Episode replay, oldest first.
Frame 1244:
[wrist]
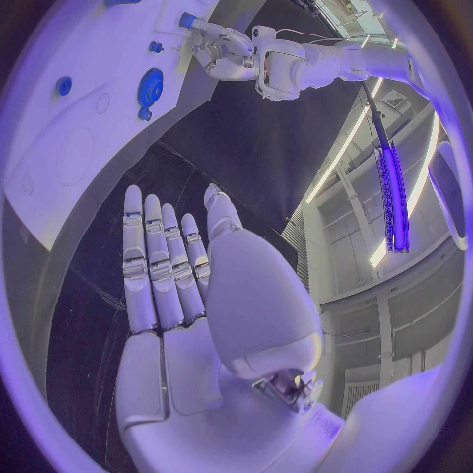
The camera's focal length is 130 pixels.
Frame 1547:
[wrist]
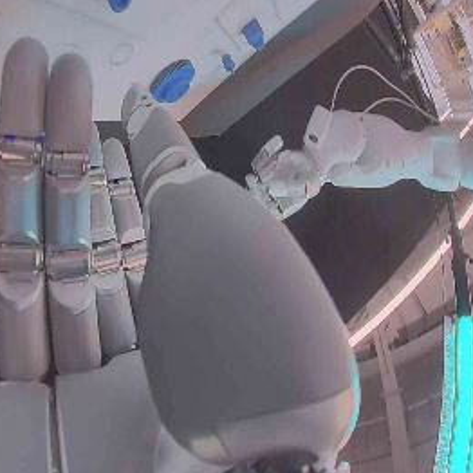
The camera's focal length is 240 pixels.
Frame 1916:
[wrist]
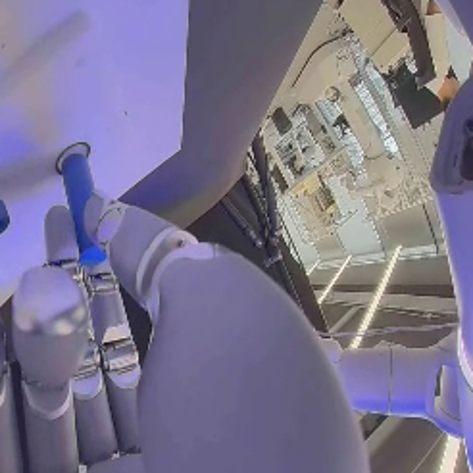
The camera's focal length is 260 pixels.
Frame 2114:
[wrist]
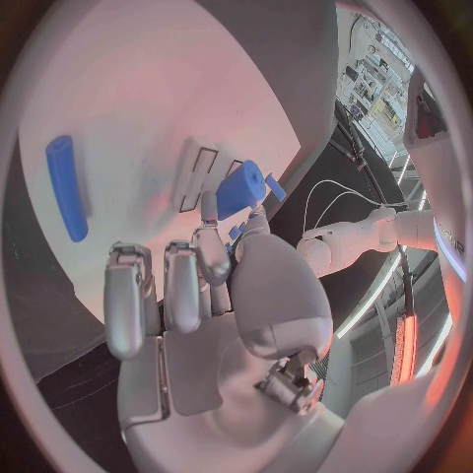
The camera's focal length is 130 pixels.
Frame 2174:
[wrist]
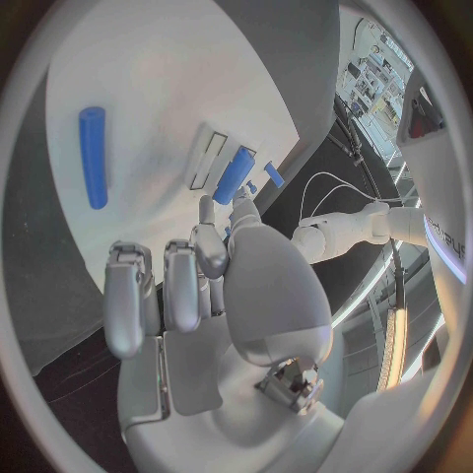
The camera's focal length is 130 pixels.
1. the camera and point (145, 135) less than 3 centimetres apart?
no
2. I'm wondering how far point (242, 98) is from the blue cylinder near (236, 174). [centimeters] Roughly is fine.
6 centimetres
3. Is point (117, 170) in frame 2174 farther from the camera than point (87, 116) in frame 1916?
no
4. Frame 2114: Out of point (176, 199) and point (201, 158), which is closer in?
point (201, 158)
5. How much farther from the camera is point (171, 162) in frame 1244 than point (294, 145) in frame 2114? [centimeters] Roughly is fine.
74 centimetres
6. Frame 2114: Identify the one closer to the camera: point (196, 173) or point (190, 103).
point (190, 103)
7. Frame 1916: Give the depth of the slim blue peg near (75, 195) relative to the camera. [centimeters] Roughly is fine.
11 centimetres
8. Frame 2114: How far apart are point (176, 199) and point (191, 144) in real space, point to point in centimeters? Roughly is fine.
4 centimetres
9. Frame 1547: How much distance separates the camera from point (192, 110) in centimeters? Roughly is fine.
44 centimetres
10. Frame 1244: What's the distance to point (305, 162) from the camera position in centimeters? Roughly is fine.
100 centimetres
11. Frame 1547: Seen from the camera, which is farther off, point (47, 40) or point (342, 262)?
point (342, 262)
